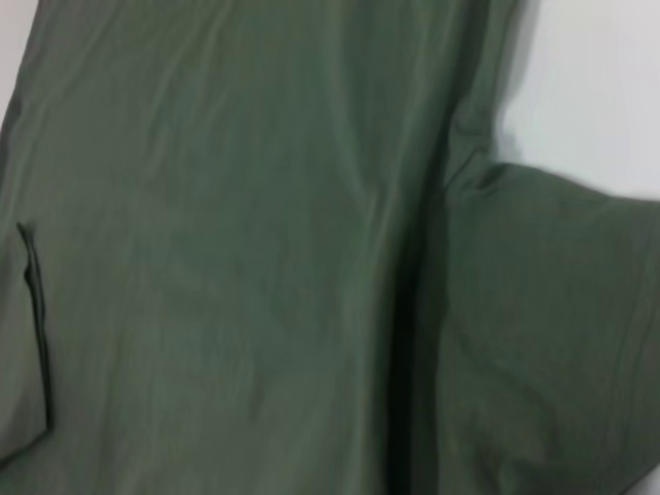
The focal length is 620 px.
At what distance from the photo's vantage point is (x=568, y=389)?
0.200 m

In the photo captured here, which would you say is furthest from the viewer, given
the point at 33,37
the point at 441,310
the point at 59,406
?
the point at 33,37

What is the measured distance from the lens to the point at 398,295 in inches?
9.90

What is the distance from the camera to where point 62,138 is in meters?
0.499

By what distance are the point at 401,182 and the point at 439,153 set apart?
2.0cm

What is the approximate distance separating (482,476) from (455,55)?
17.0 cm

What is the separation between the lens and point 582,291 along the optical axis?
0.677ft

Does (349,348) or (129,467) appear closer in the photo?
(349,348)

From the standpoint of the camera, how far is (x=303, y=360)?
0.275m

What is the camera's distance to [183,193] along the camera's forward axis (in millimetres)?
371

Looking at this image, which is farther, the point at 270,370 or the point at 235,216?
the point at 235,216

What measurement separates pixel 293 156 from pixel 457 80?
0.093 metres

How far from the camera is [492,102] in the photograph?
0.251 metres

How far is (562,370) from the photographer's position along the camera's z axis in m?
0.203

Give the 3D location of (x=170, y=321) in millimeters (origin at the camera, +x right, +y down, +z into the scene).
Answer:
(-91, 40, 344)

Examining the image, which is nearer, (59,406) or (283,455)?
(283,455)

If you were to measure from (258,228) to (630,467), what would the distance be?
199mm

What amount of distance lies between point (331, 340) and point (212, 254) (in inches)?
4.01

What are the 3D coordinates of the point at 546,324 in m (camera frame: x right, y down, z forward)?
(0.070, 0.025, 0.211)

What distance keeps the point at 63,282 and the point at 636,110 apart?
37.0 centimetres

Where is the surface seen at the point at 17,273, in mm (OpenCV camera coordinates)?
(-240, 18, 474)

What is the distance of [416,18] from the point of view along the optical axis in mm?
290

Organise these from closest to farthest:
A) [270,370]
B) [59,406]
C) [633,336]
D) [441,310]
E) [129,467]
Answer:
1. [633,336]
2. [441,310]
3. [270,370]
4. [129,467]
5. [59,406]
